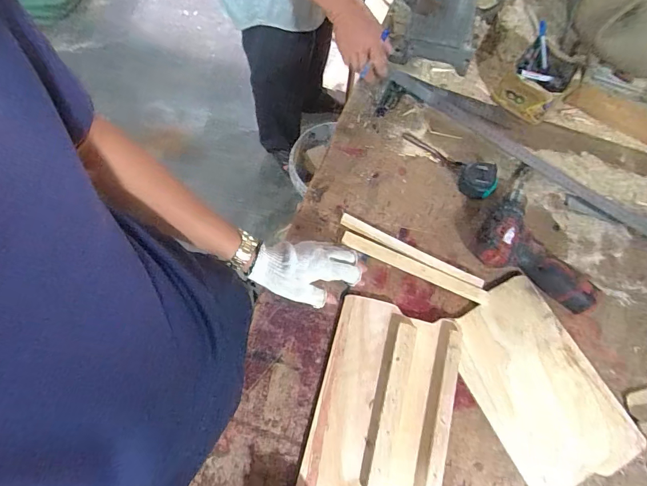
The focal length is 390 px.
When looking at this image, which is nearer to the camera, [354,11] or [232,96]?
[354,11]

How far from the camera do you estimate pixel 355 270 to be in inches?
21.99

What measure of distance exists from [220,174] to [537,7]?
116.8 cm

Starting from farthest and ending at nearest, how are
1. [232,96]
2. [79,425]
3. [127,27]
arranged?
[127,27], [232,96], [79,425]

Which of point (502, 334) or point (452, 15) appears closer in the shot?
point (502, 334)

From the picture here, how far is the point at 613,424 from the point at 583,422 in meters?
0.041

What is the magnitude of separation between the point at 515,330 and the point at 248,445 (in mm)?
431

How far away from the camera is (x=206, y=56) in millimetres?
1700

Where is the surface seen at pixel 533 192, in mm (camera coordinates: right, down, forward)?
(372, -89, 684)

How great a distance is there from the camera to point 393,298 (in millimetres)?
621

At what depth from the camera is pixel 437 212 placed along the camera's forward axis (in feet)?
2.207

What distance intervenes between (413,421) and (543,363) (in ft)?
0.711

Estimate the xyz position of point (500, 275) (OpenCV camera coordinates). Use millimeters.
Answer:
(291, 54, 635)

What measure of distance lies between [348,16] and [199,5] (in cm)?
142.5

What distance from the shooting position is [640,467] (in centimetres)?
53.3

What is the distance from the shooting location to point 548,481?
52.4cm

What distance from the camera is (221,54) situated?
1.690 metres

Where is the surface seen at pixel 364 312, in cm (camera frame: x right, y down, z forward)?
(6.3, 10.8, 60.1)

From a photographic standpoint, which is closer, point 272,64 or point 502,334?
point 502,334

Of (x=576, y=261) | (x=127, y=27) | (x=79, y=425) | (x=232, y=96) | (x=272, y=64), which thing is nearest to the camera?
(x=79, y=425)

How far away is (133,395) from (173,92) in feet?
5.386

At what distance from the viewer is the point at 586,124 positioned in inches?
28.48

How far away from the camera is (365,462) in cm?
52.1
